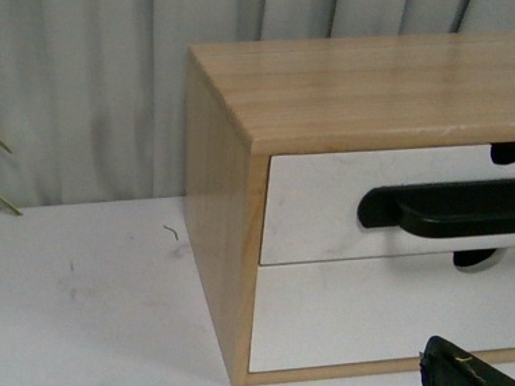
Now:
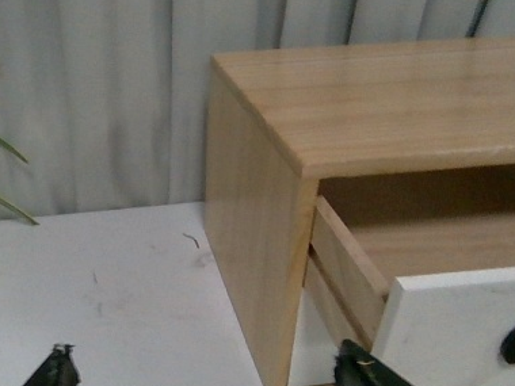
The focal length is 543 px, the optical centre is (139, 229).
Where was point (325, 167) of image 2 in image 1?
[274, 142]
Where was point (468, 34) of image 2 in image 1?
[452, 29]
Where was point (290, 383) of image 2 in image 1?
[251, 368]
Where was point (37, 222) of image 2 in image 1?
[20, 213]
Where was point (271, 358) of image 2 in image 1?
[232, 341]
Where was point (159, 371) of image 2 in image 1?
[125, 355]
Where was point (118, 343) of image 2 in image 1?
[88, 328]
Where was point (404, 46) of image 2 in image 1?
[383, 41]
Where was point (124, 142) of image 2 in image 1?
[107, 135]
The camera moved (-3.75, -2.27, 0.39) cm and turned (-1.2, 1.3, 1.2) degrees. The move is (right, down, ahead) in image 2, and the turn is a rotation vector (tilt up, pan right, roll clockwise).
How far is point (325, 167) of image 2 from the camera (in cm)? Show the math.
In image 1: (274, 142)
Lens distortion: small
Corrected for the turn = (274, 142) rotated by (1.2, -1.3, -1.2) degrees = (259, 128)
Parallax in x = 259 - 325 = -66 px
Pixels from centre = 259 - 139 = 120 px
Depth = (focal length · move right - pixels from centre · move ahead) / parallax = (543 · (-3.75) - 120 · 0.39) / (-66) = (-2036.25 - 46.8) / (-66) = -2083.05 / (-66) = 31.6 cm
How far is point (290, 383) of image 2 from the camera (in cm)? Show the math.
In image 1: (251, 368)
Lens distortion: small
Corrected for the turn = (251, 368) rotated by (1.2, -1.3, -1.2) degrees = (240, 353)
Parallax in x = 240 - 290 = -50 px
Pixels from centre = 240 - 139 = 101 px
Depth = (focal length · move right - pixels from centre · move ahead) / parallax = (543 · (-3.75) - 101 · 0.39) / (-50) = (-2036.25 - 39.39) / (-50) = -2075.64 / (-50) = 41.5 cm
